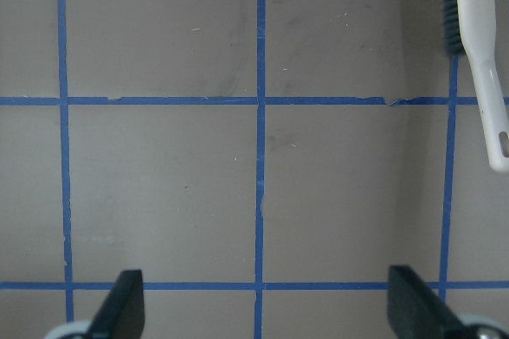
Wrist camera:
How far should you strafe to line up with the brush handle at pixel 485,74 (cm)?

right 25.9 cm

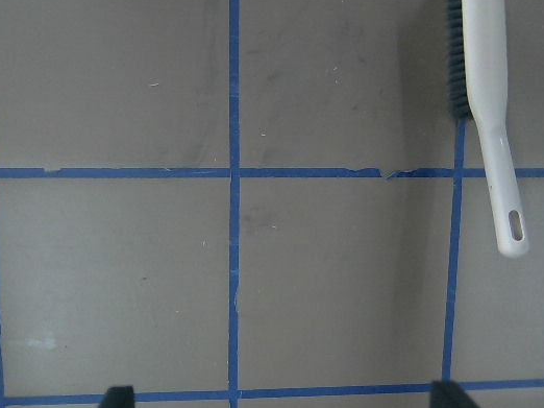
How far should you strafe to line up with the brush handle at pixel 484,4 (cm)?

right 20.3 cm

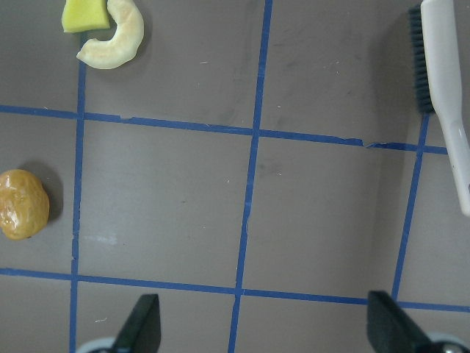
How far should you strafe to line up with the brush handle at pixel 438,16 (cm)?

right 23.2 cm

